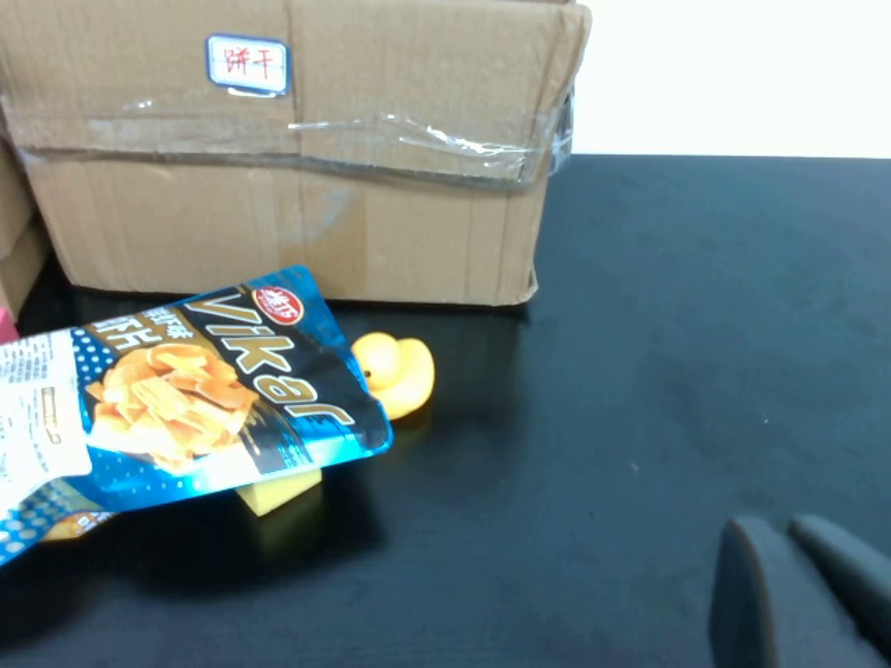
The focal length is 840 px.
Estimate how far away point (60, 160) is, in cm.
44.7
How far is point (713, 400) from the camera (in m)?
0.476
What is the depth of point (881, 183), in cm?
66.5
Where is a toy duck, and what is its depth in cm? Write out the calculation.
Position in the image: (397, 368)
Edge pixels: (381, 333), (418, 408)
Apparent size = √((418 - 381)² + (408 - 333)²) = 84 px
Real size ≈ 4.4 cm
Distance = focal length × real size / apparent size = 840 × 4.4 / 84 = 44.0 cm
